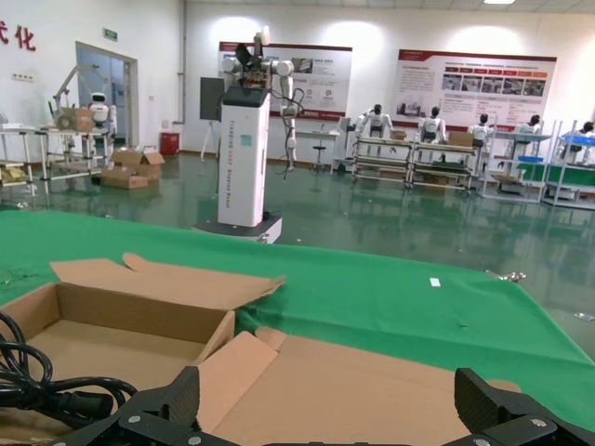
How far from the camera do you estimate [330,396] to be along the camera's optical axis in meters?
0.38

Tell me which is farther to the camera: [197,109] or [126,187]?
[197,109]

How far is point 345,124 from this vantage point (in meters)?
6.17

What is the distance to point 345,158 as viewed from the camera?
6.22 metres

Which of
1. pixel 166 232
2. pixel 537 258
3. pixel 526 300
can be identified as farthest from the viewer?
pixel 537 258

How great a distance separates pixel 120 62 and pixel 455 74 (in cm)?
538.9

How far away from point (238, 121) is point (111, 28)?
14.509 feet

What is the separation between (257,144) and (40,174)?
3.55 meters

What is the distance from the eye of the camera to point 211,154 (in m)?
6.81

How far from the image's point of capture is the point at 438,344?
1.656 feet

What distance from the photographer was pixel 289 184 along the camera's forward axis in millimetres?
5333

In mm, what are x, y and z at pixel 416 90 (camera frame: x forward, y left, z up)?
(6023, -1951, 2239)

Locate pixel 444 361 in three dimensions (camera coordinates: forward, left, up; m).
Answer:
(0.467, -0.188, -0.177)

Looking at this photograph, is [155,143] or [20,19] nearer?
[20,19]

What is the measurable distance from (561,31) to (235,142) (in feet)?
19.20

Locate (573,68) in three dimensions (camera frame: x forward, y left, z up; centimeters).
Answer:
(553.0, -420.2, 241.3)

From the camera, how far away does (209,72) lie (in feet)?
21.43

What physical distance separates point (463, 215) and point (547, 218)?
1145 millimetres

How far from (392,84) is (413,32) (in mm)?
841

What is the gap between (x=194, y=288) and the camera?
1.908ft

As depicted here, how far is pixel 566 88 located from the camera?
18.359 feet

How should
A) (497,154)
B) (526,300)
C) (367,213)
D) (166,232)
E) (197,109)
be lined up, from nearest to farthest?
(526,300) → (166,232) → (367,213) → (497,154) → (197,109)

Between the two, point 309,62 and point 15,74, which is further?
point 309,62
